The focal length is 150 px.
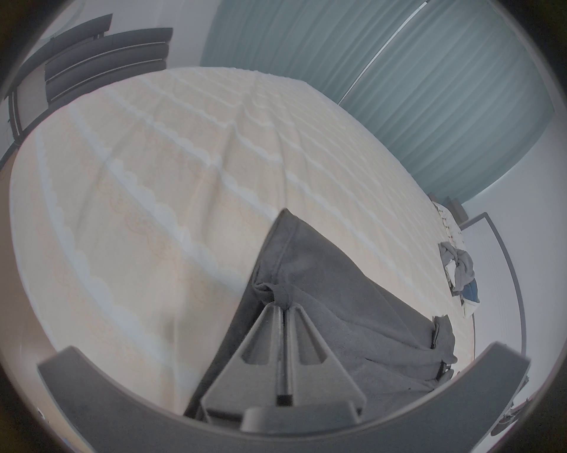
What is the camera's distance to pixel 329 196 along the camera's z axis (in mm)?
219

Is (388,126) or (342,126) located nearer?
(342,126)

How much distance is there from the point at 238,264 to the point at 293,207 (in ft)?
0.297

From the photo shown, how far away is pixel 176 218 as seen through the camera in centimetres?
11.0

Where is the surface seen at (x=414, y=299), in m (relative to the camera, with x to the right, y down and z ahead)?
(0.244, 0.134, 0.210)

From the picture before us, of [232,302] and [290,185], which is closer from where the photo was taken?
[232,302]

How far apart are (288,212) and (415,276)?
0.994 ft

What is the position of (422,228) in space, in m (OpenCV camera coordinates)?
(0.479, 0.007, 0.408)

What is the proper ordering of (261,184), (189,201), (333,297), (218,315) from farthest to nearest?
1. (261,184)
2. (333,297)
3. (189,201)
4. (218,315)

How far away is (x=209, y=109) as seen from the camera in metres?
0.200

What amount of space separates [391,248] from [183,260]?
30.7 centimetres

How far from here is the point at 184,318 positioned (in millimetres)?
83

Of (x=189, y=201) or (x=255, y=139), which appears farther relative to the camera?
(x=255, y=139)

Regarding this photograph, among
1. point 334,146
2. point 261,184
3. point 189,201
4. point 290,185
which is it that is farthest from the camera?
point 334,146

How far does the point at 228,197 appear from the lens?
0.466 feet

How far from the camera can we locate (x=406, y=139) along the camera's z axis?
3.391ft

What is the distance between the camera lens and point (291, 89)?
1.610 feet

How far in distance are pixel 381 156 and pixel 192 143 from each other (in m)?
0.753

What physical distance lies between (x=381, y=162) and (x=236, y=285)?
26.04 inches

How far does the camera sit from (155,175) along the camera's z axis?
114 millimetres

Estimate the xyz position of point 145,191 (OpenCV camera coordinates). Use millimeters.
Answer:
(-119, -31, 104)

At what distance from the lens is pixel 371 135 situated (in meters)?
0.805

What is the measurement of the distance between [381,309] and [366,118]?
1541 mm
